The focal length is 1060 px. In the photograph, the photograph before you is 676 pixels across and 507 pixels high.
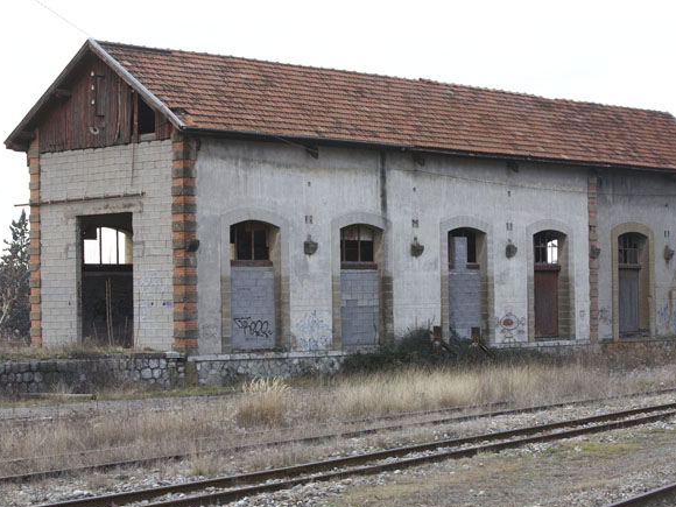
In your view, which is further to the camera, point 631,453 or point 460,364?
point 460,364

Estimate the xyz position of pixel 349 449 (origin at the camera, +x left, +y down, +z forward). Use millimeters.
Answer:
(-135, 2376, 12875)

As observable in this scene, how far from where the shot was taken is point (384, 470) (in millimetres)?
11357

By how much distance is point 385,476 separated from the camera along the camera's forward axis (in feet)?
36.4

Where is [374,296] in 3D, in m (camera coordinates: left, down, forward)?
(-0.82, 0.96, 23.73)

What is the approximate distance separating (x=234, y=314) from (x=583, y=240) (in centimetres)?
1055

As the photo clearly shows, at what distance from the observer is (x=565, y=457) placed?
1222cm

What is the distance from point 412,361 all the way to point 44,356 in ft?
25.4

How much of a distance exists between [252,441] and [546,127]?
17.0 metres

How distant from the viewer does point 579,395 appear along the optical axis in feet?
63.1

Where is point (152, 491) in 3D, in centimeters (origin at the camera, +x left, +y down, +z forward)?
(174, 222, 996)

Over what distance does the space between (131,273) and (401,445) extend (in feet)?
40.0

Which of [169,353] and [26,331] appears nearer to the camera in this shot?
[169,353]

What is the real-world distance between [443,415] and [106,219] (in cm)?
1007

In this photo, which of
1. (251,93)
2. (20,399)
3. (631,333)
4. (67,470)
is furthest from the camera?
(631,333)

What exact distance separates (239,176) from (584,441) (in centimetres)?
1033

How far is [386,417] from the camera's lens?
1606cm

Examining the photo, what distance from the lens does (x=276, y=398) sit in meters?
15.4

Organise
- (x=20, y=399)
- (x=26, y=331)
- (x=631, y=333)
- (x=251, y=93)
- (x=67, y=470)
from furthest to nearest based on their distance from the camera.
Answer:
1. (x=26, y=331)
2. (x=631, y=333)
3. (x=251, y=93)
4. (x=20, y=399)
5. (x=67, y=470)

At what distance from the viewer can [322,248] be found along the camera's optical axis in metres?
22.7

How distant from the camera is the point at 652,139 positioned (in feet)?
100.0

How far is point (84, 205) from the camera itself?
2241 centimetres

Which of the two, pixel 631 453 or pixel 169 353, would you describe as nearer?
pixel 631 453
